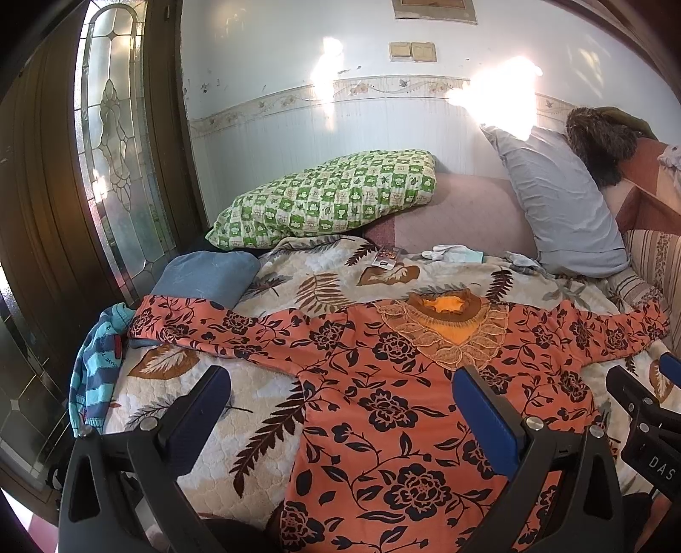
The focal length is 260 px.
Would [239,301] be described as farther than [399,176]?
No

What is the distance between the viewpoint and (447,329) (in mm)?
447

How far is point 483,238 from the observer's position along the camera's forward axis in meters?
0.659

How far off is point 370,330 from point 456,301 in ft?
0.638

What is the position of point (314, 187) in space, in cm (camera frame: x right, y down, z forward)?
(-7.1, -29.4, 68.6)

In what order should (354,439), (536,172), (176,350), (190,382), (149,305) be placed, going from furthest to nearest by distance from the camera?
1. (536,172)
2. (149,305)
3. (176,350)
4. (190,382)
5. (354,439)

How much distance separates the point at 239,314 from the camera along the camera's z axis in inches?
21.15

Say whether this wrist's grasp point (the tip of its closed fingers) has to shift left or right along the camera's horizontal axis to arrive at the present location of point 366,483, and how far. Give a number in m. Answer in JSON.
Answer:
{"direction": "right", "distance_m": 0.031}

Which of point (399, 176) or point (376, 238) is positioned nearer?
point (399, 176)

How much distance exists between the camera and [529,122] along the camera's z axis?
612mm

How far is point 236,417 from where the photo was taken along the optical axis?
0.324m

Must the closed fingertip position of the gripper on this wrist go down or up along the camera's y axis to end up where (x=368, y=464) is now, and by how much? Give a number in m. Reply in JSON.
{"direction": "down", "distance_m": 0.166}

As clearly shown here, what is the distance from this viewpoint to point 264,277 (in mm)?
649

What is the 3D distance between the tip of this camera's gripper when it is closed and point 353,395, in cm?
23.8

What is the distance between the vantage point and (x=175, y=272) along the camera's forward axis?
0.588m

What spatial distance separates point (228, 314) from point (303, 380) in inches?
9.31

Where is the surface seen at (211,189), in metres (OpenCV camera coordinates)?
(-0.670, -0.538, 1.170)

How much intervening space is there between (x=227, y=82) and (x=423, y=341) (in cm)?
132.5

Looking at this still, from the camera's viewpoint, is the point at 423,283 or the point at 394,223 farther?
the point at 394,223

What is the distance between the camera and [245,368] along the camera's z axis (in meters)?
0.391

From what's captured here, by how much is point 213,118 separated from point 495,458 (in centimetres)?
143.6

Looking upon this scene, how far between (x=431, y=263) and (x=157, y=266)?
3.578 feet

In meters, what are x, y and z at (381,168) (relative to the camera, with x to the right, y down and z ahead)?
(0.115, -0.347, 0.663)

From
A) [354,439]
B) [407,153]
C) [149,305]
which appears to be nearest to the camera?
[354,439]

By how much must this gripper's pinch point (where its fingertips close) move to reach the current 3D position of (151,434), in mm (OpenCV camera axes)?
(-61, 11, -72)

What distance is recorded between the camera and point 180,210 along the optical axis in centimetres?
102.4
